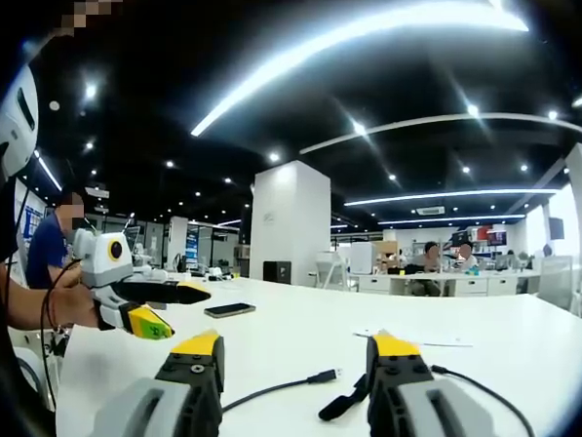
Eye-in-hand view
- camera-to-point at (257, 120) distance: 265 cm.
- lens-to-phone at (229, 310) distance: 55 cm.
- the point at (313, 173) z distance from camera: 359 cm.
- proximity winner the point at (211, 405) vs the point at (253, 238): The point at (211, 405).
- camera depth of the point at (403, 265): 257 cm.
- the point at (190, 241) distance from viewpoint: 520 cm.
- the point at (211, 405) → the phone at (229, 310) length: 57 cm.
- the point at (388, 260) depth estimate: 261 cm.
